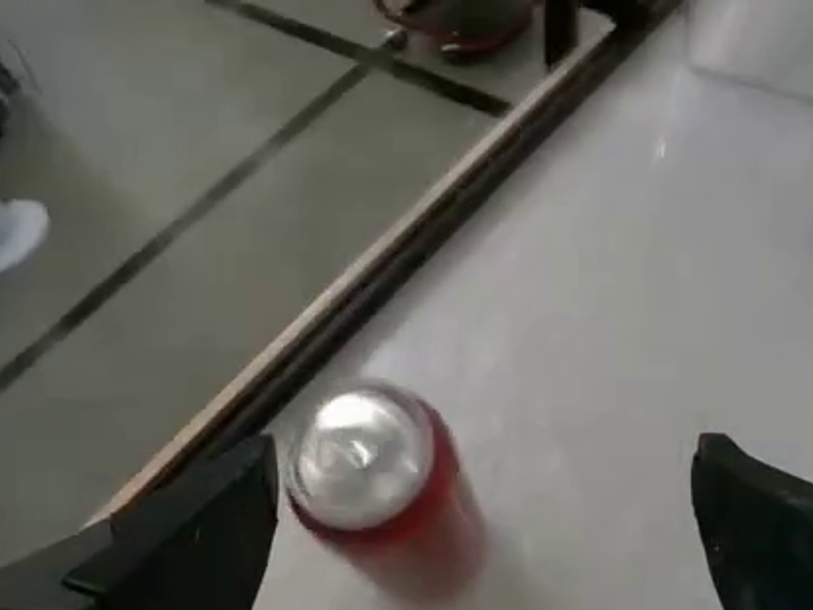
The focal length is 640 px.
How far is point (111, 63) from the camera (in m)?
2.466
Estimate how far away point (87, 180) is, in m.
2.103
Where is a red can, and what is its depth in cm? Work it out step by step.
Location: (382, 502)
Edge pixels: (344, 555), (446, 428)
Span in pixels = sqrt((446 - 344)^2 + (555 - 428)^2) = 163 px
Real span: about 5.7 cm
Distance = focal length * real span / span in pixels = 640 * 5.7 / 163 = 22.4 cm
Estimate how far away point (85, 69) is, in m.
2.486
